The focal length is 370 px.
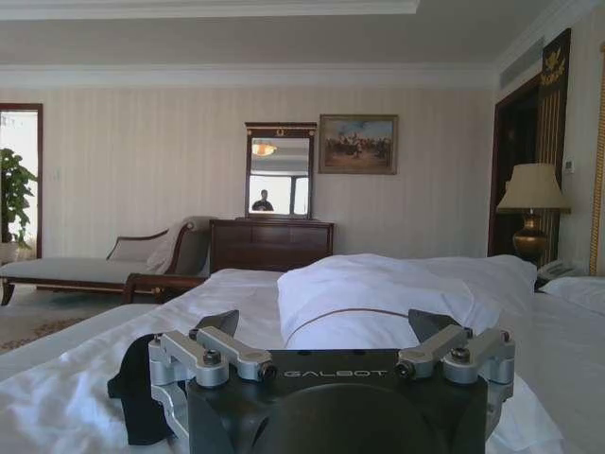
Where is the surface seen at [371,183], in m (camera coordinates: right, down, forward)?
(0.700, -0.501, 3.846)

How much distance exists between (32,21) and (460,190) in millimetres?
4136

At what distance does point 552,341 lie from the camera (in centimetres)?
110.7

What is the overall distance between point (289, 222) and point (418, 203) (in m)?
1.364

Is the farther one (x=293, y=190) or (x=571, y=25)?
(x=293, y=190)

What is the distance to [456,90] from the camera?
3.731m

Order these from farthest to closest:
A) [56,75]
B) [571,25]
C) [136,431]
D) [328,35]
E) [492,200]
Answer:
[56,75]
[492,200]
[328,35]
[571,25]
[136,431]

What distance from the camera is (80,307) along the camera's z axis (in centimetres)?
346.2

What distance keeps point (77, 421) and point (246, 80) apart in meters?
3.869

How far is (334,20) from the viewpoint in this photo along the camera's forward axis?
116.10 inches

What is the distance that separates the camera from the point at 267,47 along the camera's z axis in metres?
3.467

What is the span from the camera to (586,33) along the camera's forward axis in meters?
2.354

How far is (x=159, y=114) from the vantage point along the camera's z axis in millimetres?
4014

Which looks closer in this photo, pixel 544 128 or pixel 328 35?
pixel 544 128

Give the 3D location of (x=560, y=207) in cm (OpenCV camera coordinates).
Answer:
(161.6, -15.1, 232.3)

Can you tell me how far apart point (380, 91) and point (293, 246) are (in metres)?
1.836

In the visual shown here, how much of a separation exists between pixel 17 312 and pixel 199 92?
270.7cm

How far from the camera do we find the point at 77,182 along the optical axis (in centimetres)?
411.3

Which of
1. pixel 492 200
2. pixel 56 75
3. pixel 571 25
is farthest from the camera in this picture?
pixel 56 75

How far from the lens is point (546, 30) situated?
2786 mm

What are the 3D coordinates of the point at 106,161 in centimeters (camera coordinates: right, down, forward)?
(-216.4, -77.4, 408.1)

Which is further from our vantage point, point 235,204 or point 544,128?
point 235,204

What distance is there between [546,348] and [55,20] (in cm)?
400.3
